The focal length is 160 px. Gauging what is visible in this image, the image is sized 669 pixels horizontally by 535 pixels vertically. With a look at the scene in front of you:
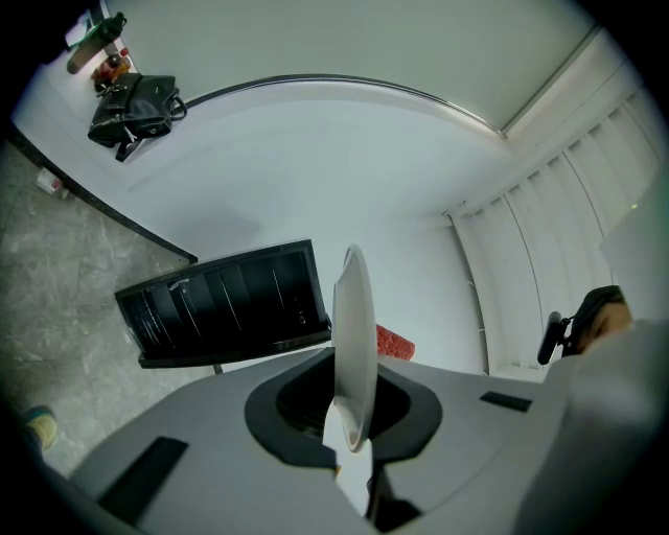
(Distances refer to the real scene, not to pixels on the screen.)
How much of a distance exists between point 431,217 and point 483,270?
860 mm

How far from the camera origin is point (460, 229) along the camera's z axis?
5.274 feet

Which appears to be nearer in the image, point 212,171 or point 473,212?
point 212,171

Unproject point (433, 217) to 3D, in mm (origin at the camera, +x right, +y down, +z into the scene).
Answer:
(1169, -606, 1706)

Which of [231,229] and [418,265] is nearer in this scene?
[231,229]

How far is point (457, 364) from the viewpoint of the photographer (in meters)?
1.408

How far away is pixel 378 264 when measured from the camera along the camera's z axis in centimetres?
148.4

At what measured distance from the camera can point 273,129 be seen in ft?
1.483

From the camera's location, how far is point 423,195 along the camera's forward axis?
1.194 meters

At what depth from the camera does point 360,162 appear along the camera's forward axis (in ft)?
2.425

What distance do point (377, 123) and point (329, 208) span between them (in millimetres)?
647

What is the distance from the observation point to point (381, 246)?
1.525 m

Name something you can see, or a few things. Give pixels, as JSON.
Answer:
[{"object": "watermelon", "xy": [393, 342]}, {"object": "plate", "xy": [353, 312]}]

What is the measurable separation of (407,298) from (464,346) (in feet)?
3.458

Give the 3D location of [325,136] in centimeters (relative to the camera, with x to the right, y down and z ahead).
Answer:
(-4.9, -55.0, 54.8)

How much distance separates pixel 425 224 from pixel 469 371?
1.933m

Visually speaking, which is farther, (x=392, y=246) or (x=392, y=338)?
(x=392, y=246)

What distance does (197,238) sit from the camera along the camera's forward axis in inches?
36.30
